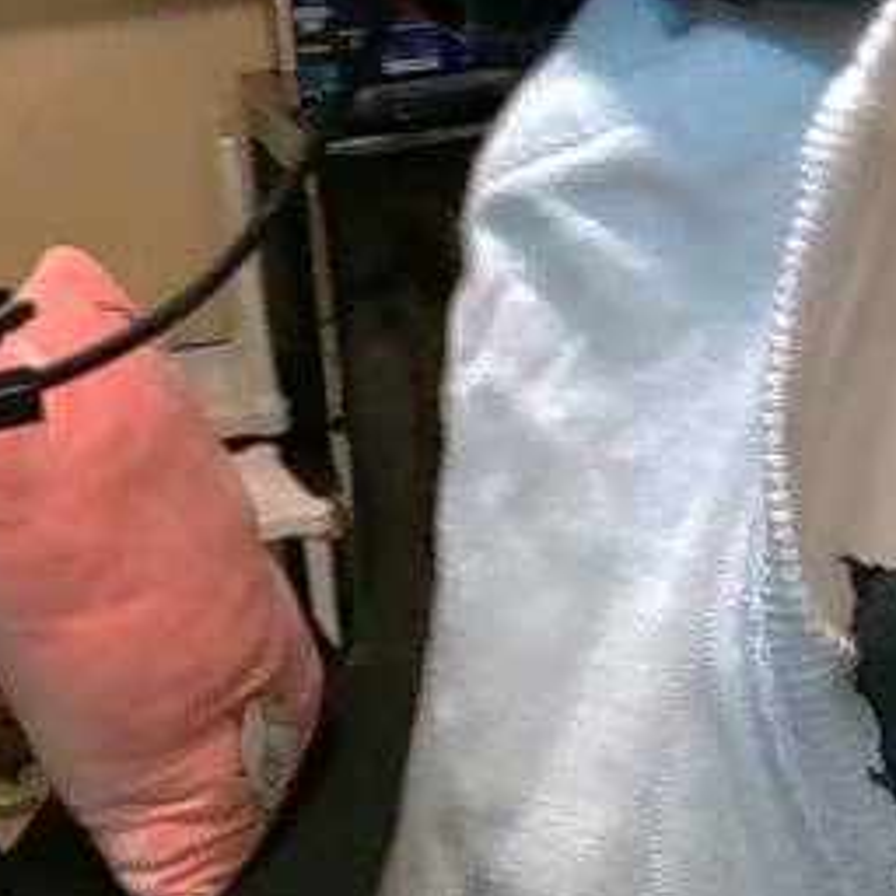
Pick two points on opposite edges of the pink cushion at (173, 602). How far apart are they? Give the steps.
Physical size: about 19.2 cm
Opposite edges: (6, 692), (271, 550)
Size in the image = sqrt((271 - 6)^2 + (692 - 550)^2) = 301 px
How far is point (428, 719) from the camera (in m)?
0.20
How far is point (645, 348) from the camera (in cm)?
17.5
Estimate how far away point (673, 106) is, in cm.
17.6
